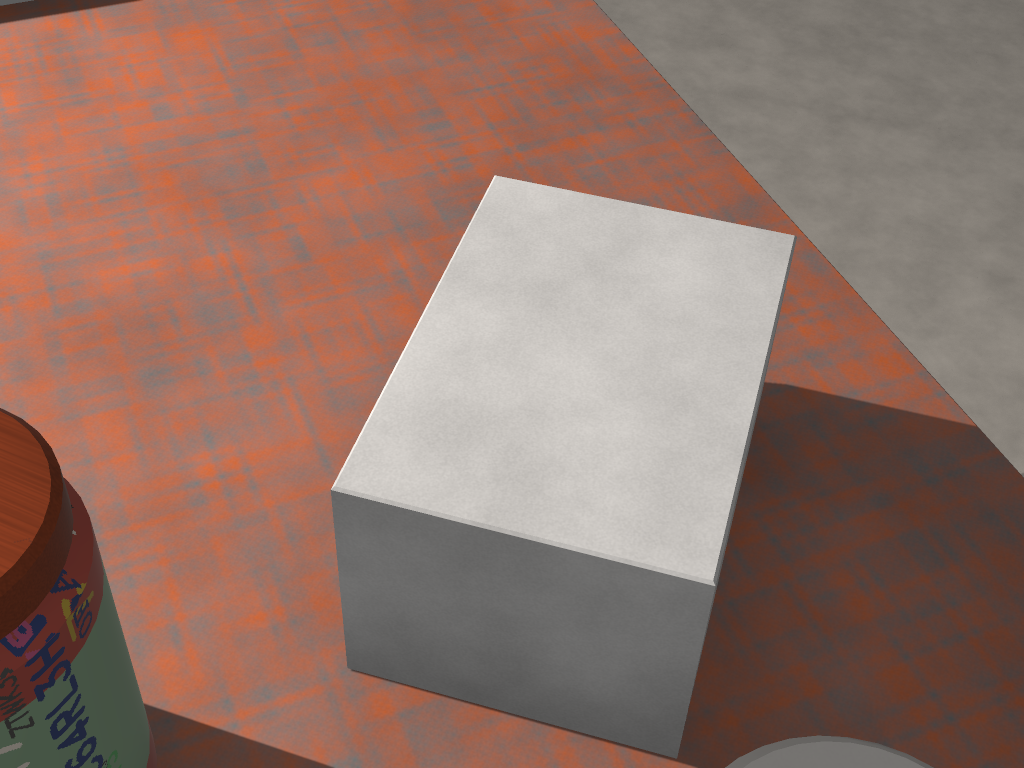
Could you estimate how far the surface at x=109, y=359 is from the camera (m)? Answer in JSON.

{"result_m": 0.475}

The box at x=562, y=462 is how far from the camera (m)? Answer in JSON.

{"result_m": 0.341}

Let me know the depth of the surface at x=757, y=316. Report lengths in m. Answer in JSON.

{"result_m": 0.382}

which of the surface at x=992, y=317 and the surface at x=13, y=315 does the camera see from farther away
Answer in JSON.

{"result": "surface at x=992, y=317"}

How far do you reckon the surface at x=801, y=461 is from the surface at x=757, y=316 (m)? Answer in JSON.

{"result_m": 0.085}

